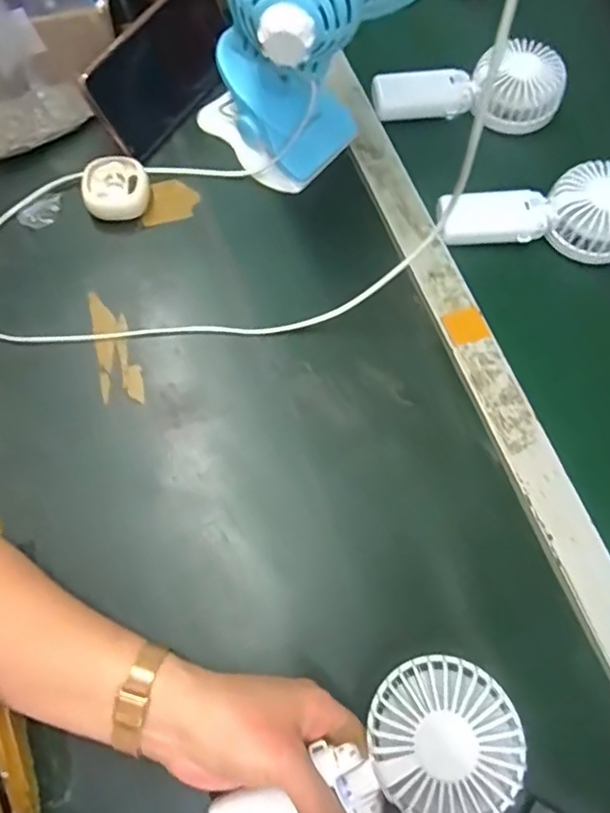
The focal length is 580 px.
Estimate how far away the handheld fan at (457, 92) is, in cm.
56.1
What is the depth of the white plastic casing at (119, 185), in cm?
50.8
